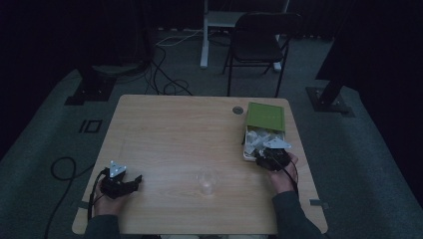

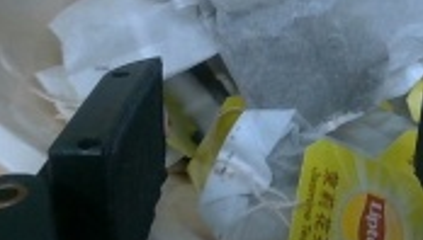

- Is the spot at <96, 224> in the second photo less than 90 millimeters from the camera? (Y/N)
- Y.
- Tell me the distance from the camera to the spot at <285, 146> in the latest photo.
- 119 millimeters.
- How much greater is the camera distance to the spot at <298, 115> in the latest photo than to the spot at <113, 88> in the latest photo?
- 32 millimeters.
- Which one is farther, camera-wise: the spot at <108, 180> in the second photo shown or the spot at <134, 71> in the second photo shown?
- The spot at <134, 71> in the second photo shown.
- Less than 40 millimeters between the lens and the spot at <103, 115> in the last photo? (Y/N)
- N.
